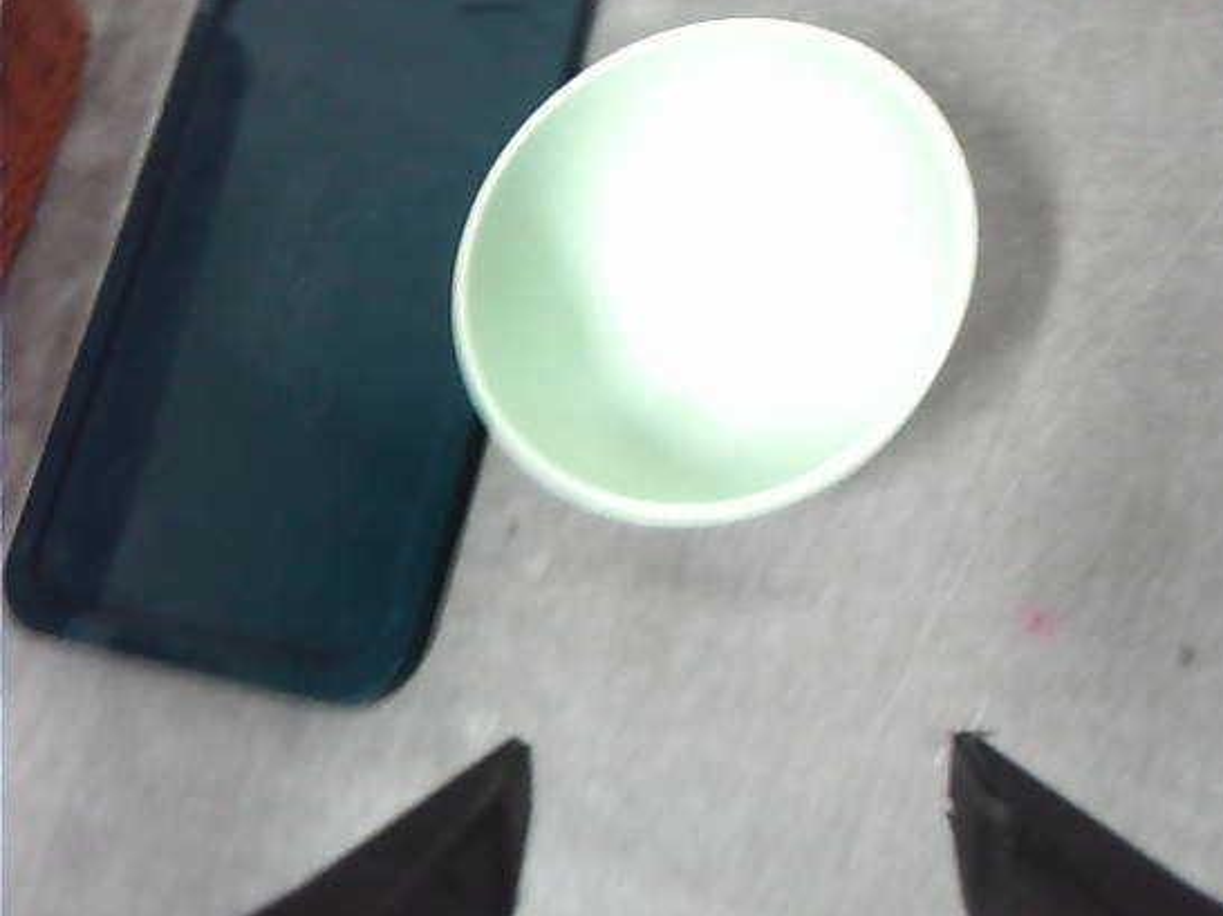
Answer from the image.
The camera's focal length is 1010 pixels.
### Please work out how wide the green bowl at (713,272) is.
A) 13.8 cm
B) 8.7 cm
A) 13.8 cm

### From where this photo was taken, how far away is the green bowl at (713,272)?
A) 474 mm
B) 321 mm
B) 321 mm

